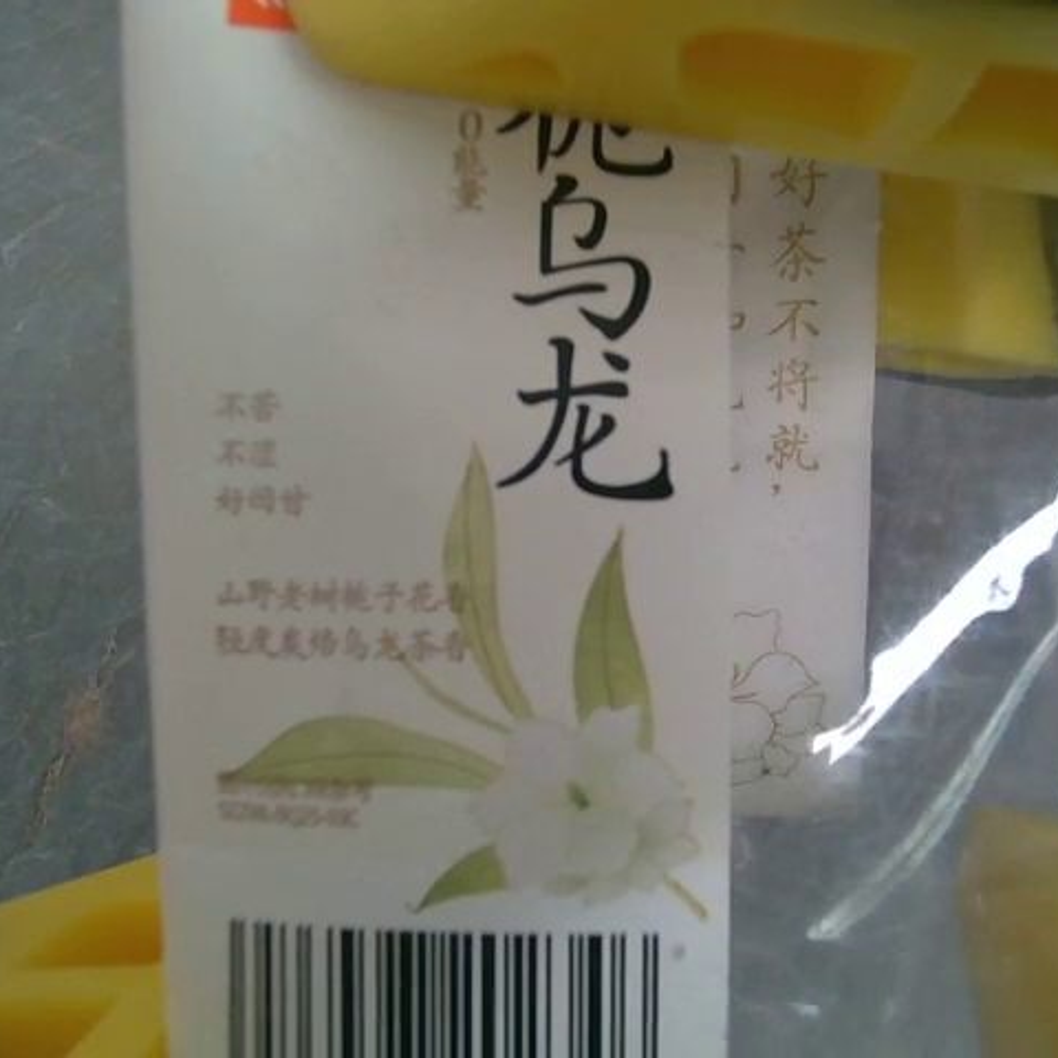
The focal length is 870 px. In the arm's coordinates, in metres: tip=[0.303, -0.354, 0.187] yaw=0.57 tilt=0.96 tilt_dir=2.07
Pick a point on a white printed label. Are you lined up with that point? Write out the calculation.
White printed label: at (430, 325)
Where the gripper would land if lowered vertically: (611, 948)
Error right in the picture ≈ -0.020 m
Error up in the picture ≈ 0.026 m
Picture right, in the arm's axes = (cos(yaw), sin(yaw)) = (cos(0.57), sin(0.57)) = (0.842, 0.540)
Picture up, in the arm's axes = (-sin(yaw), cos(yaw)) = (-0.540, 0.842)
Move = error right × picture right + error up × picture up = -0.020 × (0.842, 0.540) + 0.026 × (-0.540, 0.842) = (-0.031, 0.011) m
Target = tip + move = (0.303, -0.354) + (-0.031, 0.011) = (0.272, -0.343) m
Distance to move = √((-0.031)² + 0.011²) = 0.033 m
Lined up (within 0.02 m)? 0.033 ≥ 0.02, so no
